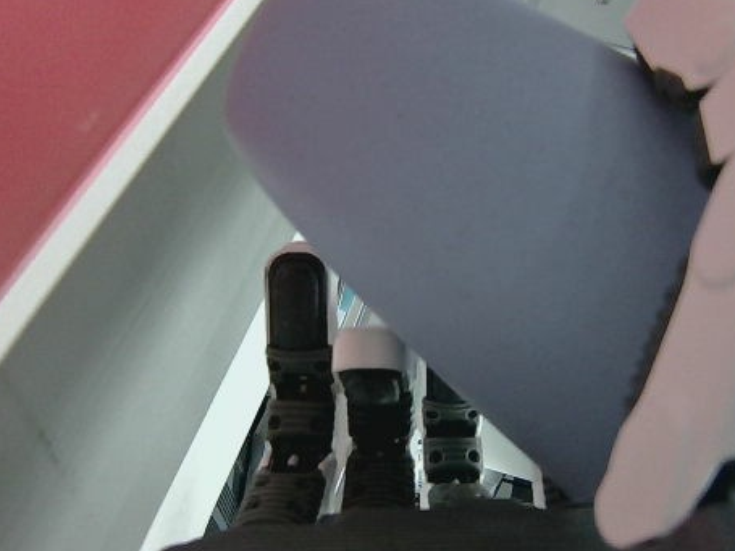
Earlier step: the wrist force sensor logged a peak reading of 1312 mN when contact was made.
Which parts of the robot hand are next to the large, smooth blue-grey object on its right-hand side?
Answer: Pale pinkish finger parts
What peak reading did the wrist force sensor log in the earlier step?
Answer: 1312 mN
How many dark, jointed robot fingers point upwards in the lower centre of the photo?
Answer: Three
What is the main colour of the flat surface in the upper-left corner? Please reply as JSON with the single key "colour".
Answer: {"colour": "red"}
How far does the blue-grey cup near (478, 225) lie from the point of view of this shot? Report lengths in m. Round it.
Answer: By my estimate, the blue-grey cup near (478, 225) is 0.11 m from the camera.
